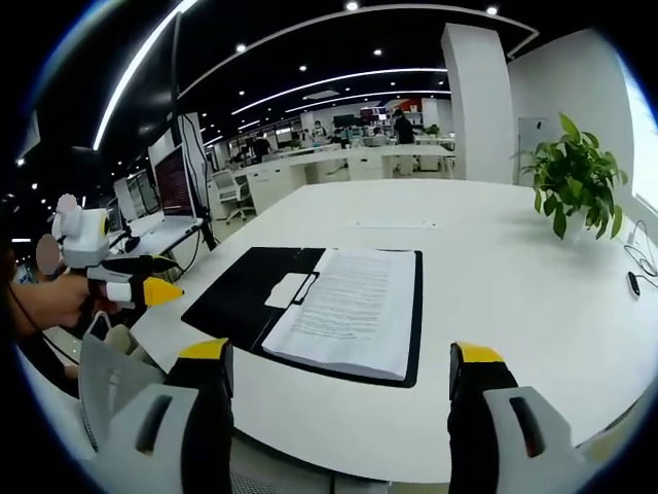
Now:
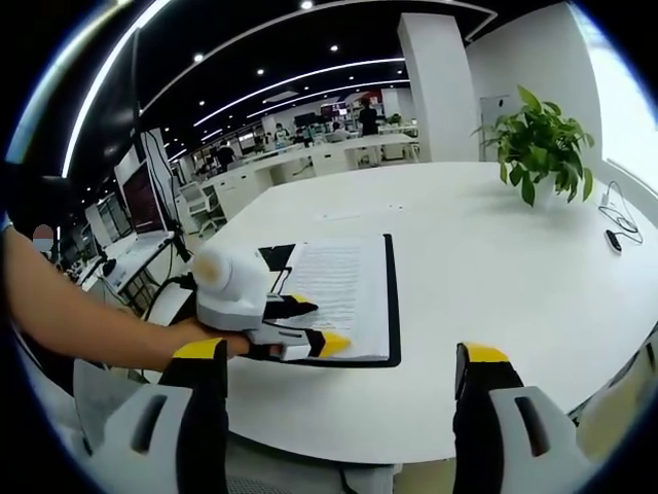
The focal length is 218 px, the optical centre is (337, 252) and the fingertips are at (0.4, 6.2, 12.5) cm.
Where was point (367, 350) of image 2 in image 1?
[385, 366]
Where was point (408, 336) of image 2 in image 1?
[427, 358]
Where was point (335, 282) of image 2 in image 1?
[362, 293]
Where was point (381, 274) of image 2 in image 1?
[409, 291]
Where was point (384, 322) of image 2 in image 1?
[404, 341]
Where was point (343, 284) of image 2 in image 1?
[370, 297]
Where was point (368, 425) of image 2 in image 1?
[374, 440]
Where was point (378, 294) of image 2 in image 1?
[403, 312]
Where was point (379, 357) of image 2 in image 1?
[396, 376]
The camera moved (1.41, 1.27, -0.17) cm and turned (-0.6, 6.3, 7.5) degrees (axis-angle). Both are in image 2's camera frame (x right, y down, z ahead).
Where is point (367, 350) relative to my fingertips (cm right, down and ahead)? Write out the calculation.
Match in image 1: (385, 366)
Lens distortion: too large to triangulate
Depth ≈ 25.1 cm
Right of the camera ≈ 3.8 cm
Down from the camera ≈ 12.2 cm
From the fingertips = (right, down, depth) - fingertips = (3.8, 12.2, 25.1) - (0.4, 6.2, 12.5) = (3.4, 6.0, 12.6) cm
Would closing now pinch that exact spot? no
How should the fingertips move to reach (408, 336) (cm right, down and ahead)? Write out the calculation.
Match in image 1: (427, 358)
Lens distortion: too large to triangulate
Depth ≈ 26.7 cm
Right of the camera ≈ 9.6 cm
Down from the camera ≈ 11.2 cm
From the fingertips = (right, down, depth) - fingertips = (9.6, 11.2, 26.7) - (0.4, 6.2, 12.5) = (9.2, 5.0, 14.2) cm
Would closing now pinch that exact spot? no
